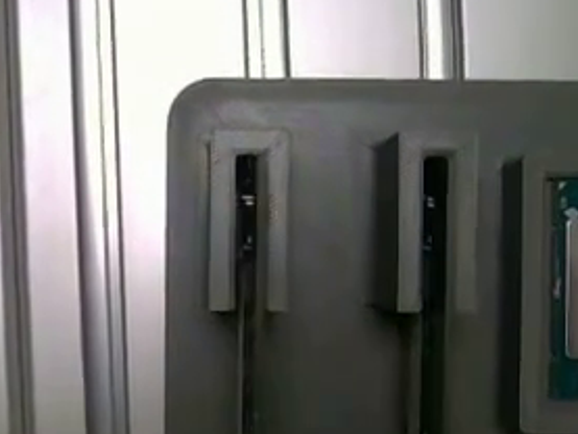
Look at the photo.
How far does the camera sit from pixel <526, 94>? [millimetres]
189
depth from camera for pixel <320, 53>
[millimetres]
190
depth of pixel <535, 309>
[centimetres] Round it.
18
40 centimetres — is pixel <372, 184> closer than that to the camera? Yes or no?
Yes
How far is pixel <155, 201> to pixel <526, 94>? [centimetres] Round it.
8
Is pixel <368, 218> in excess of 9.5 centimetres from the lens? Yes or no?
Yes
